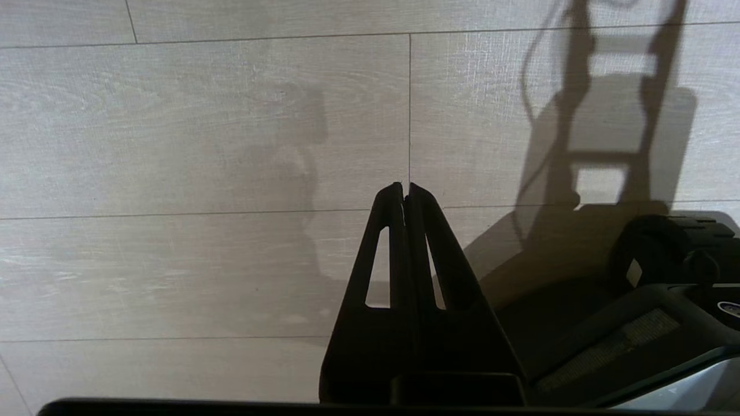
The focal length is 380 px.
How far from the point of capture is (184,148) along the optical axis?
43.8 cm

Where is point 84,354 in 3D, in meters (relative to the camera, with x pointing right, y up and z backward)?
(-0.436, -0.219, -0.565)

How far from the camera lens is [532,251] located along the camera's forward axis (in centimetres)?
48.6

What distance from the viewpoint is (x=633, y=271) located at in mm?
431

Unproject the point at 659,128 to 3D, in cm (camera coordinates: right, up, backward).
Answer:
(32.5, 9.3, -42.2)

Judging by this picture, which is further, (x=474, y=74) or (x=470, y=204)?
(x=470, y=204)

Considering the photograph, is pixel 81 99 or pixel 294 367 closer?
pixel 81 99

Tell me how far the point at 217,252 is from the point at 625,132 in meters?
0.515

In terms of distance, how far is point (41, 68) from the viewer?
0.405m

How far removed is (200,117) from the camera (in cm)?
42.3

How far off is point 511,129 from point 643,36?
15.5 centimetres

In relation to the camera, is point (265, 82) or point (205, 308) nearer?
point (265, 82)

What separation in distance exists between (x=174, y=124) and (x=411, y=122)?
27.0 cm

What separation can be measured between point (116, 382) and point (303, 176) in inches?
18.46

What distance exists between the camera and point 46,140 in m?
0.437

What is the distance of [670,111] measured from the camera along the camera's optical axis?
16.32 inches

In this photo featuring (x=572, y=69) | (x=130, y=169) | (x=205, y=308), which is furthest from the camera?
(x=205, y=308)

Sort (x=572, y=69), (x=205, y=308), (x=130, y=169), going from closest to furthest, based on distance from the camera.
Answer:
(x=572, y=69) → (x=130, y=169) → (x=205, y=308)

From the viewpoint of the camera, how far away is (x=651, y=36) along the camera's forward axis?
1.261 feet

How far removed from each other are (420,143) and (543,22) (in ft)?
0.568

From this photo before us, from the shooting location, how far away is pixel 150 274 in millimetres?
508

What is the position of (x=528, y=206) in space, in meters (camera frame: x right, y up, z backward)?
(0.192, 0.005, -0.462)

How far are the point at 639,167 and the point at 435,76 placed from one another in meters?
0.267
